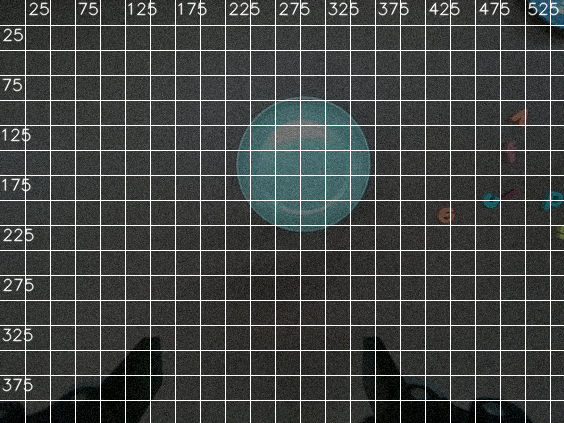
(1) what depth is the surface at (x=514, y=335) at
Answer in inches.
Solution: 23.0in.
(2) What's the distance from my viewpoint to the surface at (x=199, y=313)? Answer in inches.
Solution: 22.3in.
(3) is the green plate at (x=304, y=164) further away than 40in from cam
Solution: No.
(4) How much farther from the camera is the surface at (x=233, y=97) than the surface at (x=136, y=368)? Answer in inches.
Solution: 15.0in.
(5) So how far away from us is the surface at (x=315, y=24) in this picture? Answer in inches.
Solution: 19.2in.
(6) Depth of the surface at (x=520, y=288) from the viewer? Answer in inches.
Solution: 22.4in.
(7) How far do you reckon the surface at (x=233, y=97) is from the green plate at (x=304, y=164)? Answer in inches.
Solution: 5.7in.
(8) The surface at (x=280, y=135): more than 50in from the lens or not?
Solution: No.
